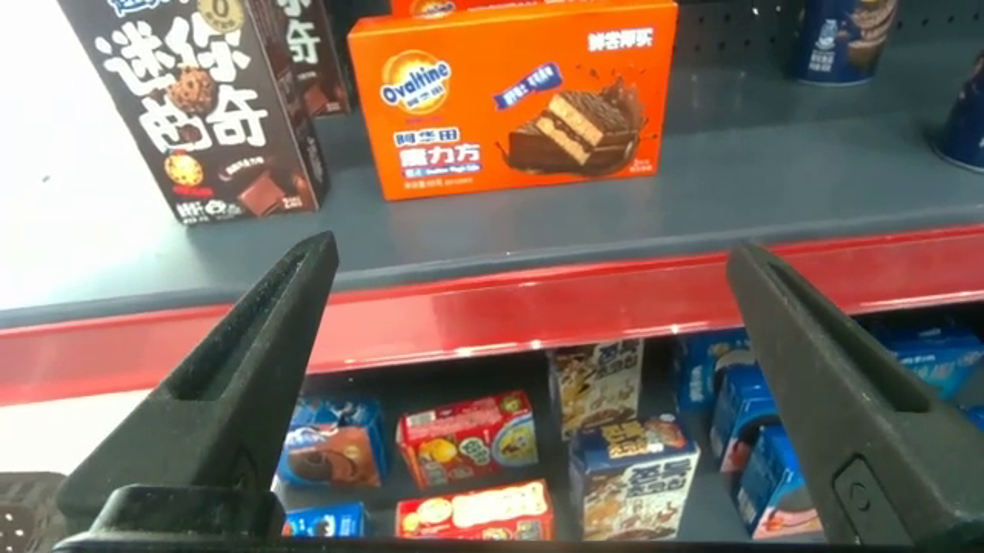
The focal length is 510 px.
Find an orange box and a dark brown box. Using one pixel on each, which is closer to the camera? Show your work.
Orange box: at (514, 92), depth ≈ 28.5 cm
Dark brown box: at (189, 56), depth ≈ 25.7 cm
Compare the depths: 25.7 < 28.5
Closer: dark brown box
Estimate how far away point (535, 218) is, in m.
0.29
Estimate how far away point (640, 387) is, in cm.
69.5
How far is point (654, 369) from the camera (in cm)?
71.1
